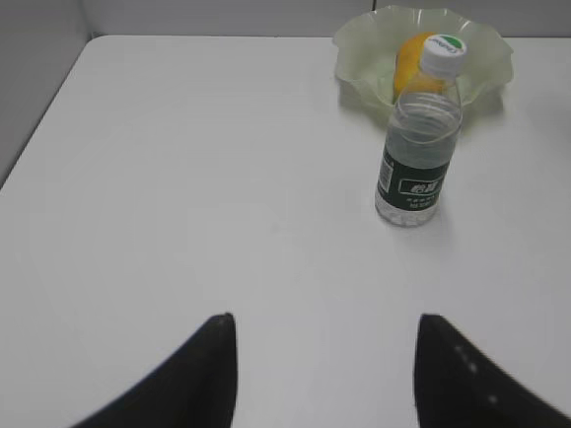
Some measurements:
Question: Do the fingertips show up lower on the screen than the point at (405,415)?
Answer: No.

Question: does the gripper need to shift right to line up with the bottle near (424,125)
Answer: Yes

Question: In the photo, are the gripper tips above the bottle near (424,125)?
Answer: No.

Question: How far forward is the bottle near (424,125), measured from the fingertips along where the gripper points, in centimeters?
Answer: Roughly 27.4 centimeters.

